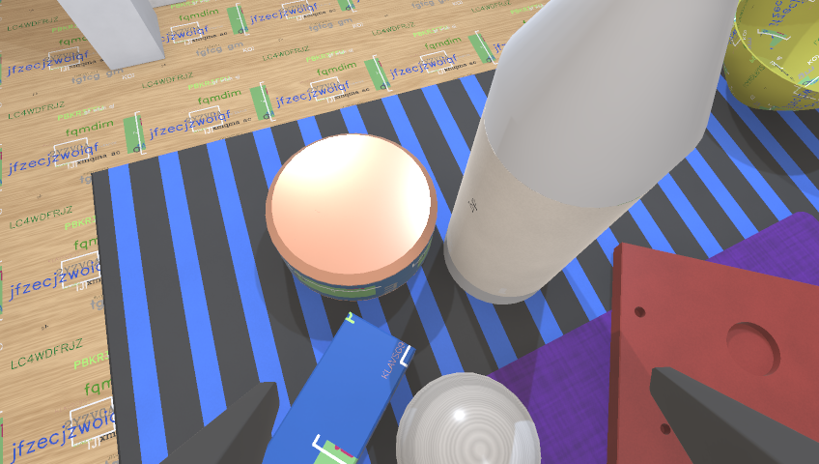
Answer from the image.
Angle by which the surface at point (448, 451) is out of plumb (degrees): 67
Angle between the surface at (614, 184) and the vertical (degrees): 0
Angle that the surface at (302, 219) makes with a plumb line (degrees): 90
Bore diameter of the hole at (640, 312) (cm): 0.6
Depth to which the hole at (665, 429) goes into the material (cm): 0.5
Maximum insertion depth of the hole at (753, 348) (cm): 0.4
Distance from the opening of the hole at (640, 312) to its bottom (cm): 0.5
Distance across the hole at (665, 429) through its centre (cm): 0.5
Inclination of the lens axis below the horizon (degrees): 66
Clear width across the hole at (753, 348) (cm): 2.6
